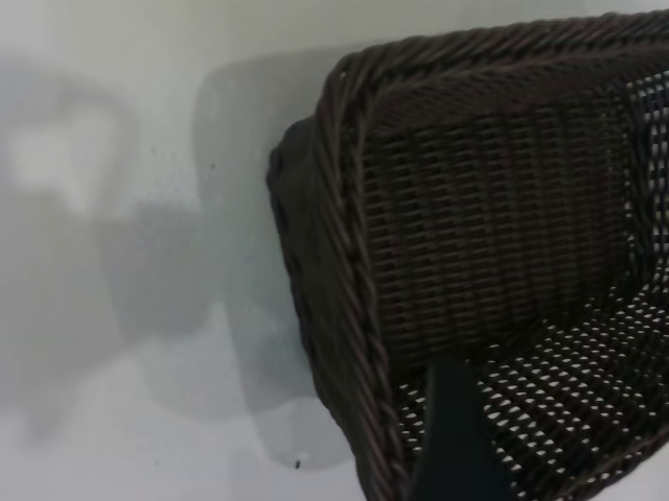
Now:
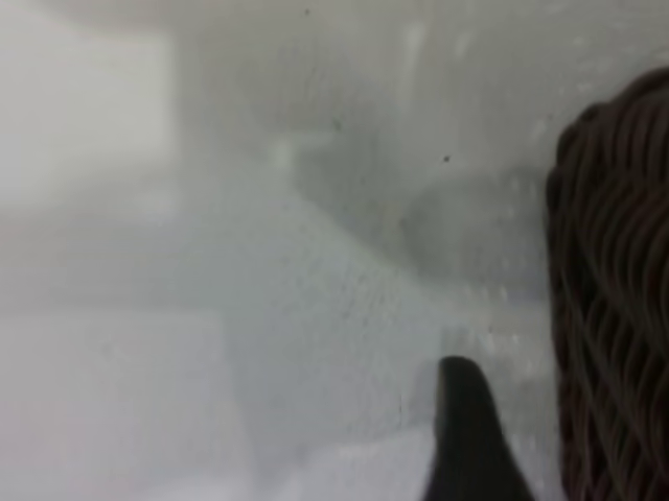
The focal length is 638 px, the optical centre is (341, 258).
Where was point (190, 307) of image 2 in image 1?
[75, 252]
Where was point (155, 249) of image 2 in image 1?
[54, 218]
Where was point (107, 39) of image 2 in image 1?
[27, 106]
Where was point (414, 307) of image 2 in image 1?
[206, 252]
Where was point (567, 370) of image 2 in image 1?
[294, 282]
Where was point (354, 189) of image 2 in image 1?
[166, 185]
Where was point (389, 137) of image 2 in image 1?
[183, 157]
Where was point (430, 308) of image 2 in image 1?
[215, 252]
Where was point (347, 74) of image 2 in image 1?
[157, 125]
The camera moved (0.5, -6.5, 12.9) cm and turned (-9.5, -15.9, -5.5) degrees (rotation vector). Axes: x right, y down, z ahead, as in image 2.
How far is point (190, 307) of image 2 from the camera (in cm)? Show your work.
Match in image 1: (75, 252)
Lens distortion: small
Without the rotation = (75, 252) rotated by (9.5, 15.9, 5.5) degrees = (270, 133)
Disparity in y = 133 - 307 = -174 px
Pixels from centre = 133 - 258 = -125 px
Depth = (focal length * move down - pixels from centre * move ahead) / disparity = (638 * (-6.5) - (-125) * 12.9) / (-174) = (-4147 - (-1612.5)) / (-174) = -2534.5 / (-174) = 14.6 cm
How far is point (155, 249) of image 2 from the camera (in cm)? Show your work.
Match in image 1: (54, 218)
Lens distortion: small
Without the rotation = (54, 218) rotated by (9.5, 15.9, 5.5) degrees = (253, 99)
Disparity in y = 99 - 249 = -150 px
Pixels from centre = 99 - 258 = -159 px
Depth = (focal length * move down - pixels from centre * move ahead) / disparity = (638 * (-6.5) - (-159) * 12.9) / (-150) = (-4147 - (-2051.1)) / (-150) = -2095.9 / (-150) = 14.0 cm
